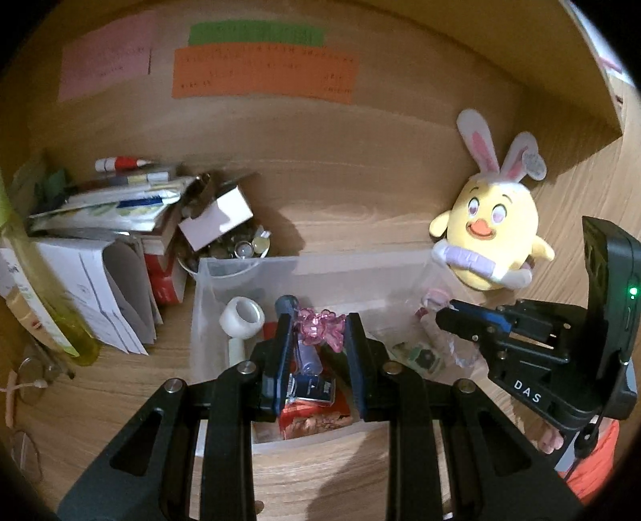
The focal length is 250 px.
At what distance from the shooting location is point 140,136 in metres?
0.201

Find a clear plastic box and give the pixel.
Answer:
(248,263)

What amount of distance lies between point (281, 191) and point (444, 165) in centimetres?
25.4

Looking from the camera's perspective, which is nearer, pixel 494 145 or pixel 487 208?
pixel 487 208

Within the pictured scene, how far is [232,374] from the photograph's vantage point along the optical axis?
0.244 feet

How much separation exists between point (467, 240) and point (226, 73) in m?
0.373

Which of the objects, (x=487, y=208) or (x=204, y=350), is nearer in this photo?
(x=204, y=350)

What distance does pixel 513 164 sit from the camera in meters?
0.278

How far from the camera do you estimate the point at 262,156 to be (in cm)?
26.6

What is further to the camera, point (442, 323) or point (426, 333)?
point (426, 333)

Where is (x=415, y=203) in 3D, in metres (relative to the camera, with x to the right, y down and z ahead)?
(0.152, -0.090, 0.368)

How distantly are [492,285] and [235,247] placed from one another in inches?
13.62

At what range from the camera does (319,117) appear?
254mm

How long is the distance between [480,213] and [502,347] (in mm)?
249

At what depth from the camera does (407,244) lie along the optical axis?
41.6cm

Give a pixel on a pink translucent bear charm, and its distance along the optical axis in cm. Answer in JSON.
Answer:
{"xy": [321, 333], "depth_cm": 12.8}

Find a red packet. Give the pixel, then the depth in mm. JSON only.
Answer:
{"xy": [313, 421], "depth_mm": 154}

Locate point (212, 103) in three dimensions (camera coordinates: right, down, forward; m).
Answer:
(-0.118, -0.170, 0.210)

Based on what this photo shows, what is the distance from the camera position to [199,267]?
0.195 meters

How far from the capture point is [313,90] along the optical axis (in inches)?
9.06
